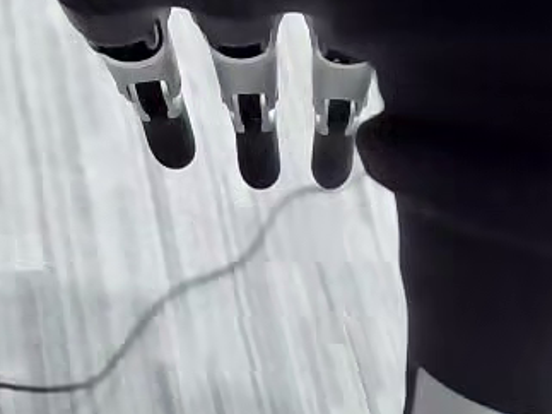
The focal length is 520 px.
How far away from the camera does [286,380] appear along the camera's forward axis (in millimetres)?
757

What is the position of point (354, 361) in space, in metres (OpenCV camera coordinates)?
(0.130, 0.258, 0.830)

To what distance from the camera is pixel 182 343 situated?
699 mm

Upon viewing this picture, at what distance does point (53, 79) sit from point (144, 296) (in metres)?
0.295

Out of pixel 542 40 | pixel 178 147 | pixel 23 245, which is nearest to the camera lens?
pixel 542 40

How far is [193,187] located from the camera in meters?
0.782

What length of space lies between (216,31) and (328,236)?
2.594 ft

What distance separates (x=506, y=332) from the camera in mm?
61

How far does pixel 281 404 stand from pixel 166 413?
0.168 m

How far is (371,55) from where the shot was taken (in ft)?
0.199

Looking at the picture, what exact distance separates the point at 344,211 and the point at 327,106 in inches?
30.46

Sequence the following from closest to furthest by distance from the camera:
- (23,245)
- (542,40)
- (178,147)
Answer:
1. (542,40)
2. (178,147)
3. (23,245)

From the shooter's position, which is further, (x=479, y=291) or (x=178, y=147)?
(x=178, y=147)

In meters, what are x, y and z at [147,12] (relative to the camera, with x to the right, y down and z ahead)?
(-0.020, -0.031, 0.091)

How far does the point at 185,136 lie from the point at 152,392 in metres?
0.540

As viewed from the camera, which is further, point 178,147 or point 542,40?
point 178,147

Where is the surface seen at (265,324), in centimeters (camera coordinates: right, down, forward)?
(-1.5, 17.7, 77.1)

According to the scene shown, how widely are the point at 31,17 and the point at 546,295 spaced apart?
0.788m

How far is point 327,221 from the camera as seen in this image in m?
0.898

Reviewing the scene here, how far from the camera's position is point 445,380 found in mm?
73

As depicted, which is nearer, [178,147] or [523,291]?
[523,291]

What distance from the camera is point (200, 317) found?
723mm

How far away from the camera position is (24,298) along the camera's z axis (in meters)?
0.625
